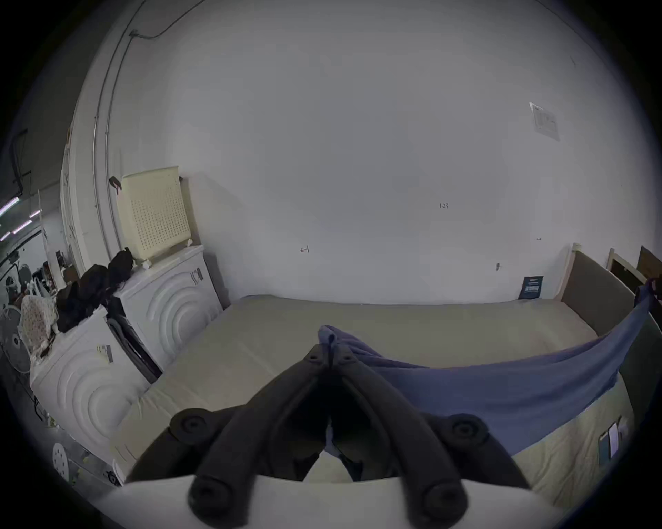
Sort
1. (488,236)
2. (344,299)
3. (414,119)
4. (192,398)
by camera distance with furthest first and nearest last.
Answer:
(344,299)
(488,236)
(414,119)
(192,398)

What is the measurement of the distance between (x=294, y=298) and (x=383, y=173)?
2.569 ft

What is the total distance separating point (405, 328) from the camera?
739mm

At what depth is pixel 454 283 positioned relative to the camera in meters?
0.834

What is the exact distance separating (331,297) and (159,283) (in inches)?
34.37

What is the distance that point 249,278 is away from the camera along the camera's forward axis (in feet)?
3.605

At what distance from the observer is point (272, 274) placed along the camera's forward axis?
3.426ft

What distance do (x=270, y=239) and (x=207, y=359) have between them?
2.099 feet

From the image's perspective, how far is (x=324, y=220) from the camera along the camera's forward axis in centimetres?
86.0

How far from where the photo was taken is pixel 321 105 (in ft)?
2.105

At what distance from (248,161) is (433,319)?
1126 millimetres

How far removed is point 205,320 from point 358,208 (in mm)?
1017

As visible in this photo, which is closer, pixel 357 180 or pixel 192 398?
pixel 192 398

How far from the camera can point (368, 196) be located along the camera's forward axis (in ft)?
2.541

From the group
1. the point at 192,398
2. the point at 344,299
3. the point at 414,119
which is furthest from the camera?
the point at 344,299

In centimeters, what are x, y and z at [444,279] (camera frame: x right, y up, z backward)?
(54.2, -7.0, -84.0)

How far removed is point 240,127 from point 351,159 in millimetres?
584

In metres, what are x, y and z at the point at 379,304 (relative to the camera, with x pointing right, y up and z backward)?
(0.244, -0.202, -0.971)

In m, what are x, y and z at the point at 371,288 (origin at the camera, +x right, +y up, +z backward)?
(0.198, -0.112, -0.942)

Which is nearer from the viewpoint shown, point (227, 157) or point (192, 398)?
point (192, 398)

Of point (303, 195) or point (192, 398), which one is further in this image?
point (303, 195)

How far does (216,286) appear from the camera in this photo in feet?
3.946

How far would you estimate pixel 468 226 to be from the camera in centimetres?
71.8
